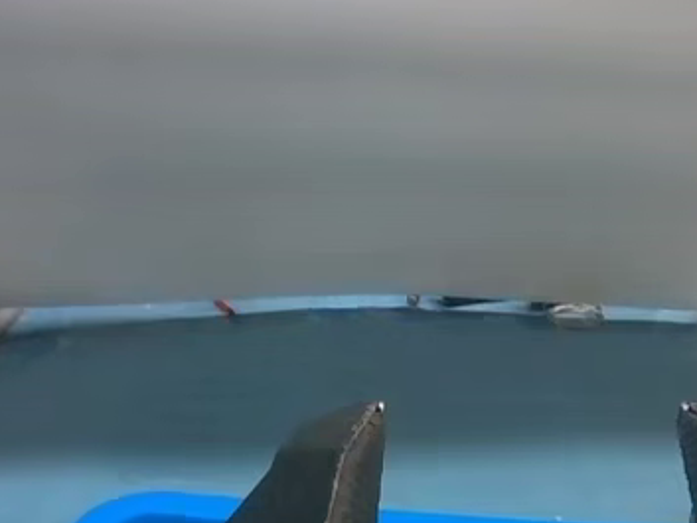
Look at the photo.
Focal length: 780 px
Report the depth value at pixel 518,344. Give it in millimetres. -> 596
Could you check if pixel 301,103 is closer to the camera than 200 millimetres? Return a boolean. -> False
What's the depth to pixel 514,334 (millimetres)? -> 617
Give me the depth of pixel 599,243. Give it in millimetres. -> 637
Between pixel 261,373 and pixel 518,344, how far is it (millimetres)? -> 201
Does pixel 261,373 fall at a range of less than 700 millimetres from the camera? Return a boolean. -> True
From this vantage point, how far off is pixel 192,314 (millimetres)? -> 643
